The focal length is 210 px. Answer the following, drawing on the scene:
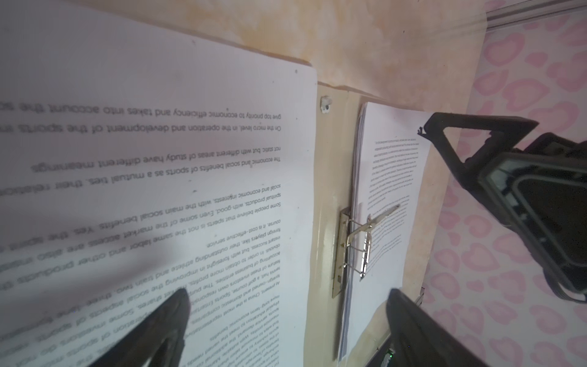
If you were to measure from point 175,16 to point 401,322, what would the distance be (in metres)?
0.15

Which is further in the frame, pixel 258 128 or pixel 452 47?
pixel 452 47

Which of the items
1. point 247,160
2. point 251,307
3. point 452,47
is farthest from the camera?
point 452,47

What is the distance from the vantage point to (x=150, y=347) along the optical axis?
6.9 cm

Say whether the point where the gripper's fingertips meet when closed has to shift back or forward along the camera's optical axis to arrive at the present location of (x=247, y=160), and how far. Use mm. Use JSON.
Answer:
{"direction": "forward", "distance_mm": 33}

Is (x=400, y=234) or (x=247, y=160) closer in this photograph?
(x=247, y=160)

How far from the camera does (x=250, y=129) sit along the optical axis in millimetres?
124

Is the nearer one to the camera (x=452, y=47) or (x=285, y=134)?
(x=285, y=134)

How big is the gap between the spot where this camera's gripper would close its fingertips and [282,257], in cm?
7.1

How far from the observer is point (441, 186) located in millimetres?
521

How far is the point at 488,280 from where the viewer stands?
55.9 cm

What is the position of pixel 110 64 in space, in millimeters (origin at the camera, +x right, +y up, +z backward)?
(-69, 43, -80)

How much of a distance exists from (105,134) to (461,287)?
836 mm

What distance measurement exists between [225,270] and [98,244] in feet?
0.22

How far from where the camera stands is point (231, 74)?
0.11 meters

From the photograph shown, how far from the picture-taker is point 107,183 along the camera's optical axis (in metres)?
0.09

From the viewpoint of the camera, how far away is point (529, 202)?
10.9 centimetres

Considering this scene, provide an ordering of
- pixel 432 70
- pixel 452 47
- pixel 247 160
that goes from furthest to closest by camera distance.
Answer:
pixel 452 47
pixel 432 70
pixel 247 160

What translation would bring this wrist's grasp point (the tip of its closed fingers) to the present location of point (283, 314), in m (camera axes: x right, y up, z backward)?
(-0.002, -0.057, -0.088)

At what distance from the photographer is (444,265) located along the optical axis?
2.062ft

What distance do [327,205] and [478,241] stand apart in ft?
2.09

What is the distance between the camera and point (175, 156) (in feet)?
0.33

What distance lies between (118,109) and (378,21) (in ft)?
0.73

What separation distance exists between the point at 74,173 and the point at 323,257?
18.8cm

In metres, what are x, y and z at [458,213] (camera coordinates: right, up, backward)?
(0.501, -0.084, -0.600)

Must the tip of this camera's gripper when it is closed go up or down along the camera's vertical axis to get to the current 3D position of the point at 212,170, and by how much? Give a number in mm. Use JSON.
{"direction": "up", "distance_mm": 57}

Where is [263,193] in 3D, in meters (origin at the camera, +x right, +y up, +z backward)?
(-0.016, -0.006, -0.140)
